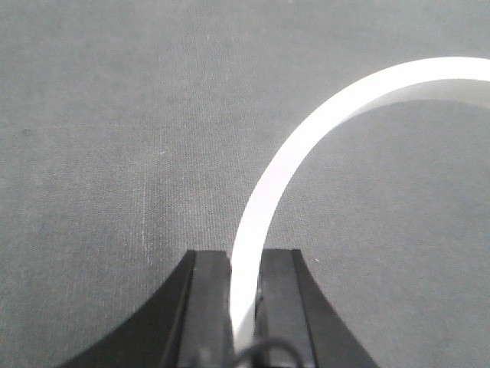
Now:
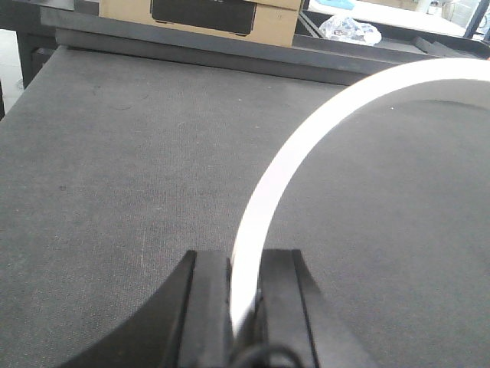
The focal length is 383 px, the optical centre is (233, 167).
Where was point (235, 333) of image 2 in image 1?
moved
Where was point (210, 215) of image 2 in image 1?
[233, 156]
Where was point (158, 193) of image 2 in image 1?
[158, 128]
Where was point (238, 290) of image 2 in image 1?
moved
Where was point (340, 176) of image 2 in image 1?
hidden
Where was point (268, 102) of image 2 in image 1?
out of view
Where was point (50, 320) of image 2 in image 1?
[25, 350]
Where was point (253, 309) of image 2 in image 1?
moved
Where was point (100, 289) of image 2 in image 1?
[89, 293]
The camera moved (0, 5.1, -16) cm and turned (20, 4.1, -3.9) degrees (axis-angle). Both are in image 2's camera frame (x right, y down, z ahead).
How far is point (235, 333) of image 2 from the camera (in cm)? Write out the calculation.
Match in image 1: it moved, so can't triangulate
Estimated depth ~ 9.0 cm
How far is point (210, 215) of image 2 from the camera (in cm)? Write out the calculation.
Match in image 1: (233, 156)
Lens distortion: small
With the camera's turn undone = (233, 156) rotated by (-20, -4.1, 3.9) degrees = (201, 293)
Parallax in y = 293 - 215 = 78 px
Pixels from centre = 293 - 167 = 126 px
Depth = (focal length * move down - pixels from centre * move ahead) / parallax = (383 * 5.1 - 126 * (-16)) / 78 = (1953.3 - (-2016)) / 78 = 3969.3 / 78 = 50.9 cm
